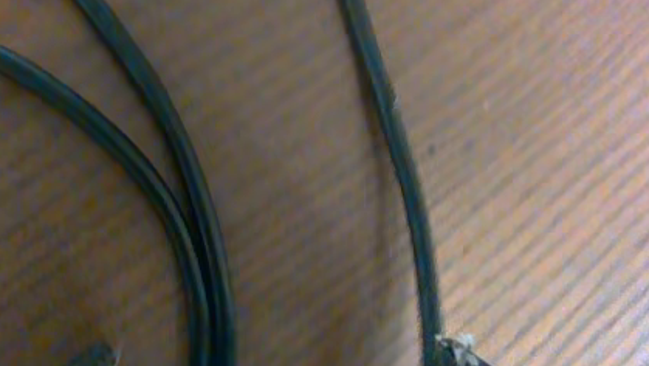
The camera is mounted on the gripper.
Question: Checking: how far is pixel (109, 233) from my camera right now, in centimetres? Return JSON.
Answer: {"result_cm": 9.2}

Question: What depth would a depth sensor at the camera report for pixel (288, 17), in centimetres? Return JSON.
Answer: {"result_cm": 10.9}

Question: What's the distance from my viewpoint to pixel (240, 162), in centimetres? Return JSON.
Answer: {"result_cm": 10.3}

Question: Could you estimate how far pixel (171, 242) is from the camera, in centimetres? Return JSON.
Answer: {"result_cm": 9.6}

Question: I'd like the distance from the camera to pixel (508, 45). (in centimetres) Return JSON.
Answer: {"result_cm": 13.1}

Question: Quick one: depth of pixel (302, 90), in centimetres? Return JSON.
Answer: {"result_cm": 10.9}

